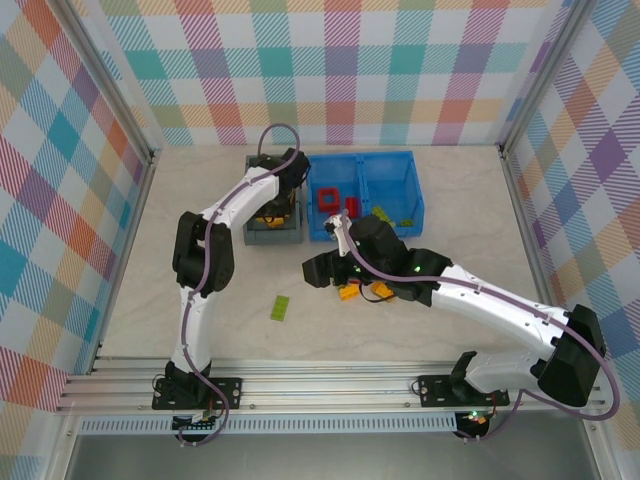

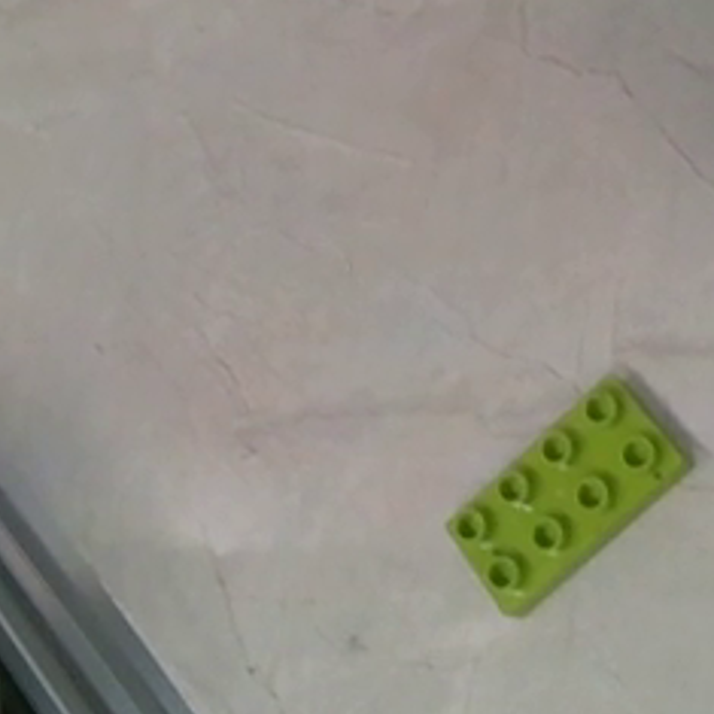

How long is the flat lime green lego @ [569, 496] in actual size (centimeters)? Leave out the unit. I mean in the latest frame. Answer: 6.5
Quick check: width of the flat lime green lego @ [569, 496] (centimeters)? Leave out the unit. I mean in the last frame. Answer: 3.2
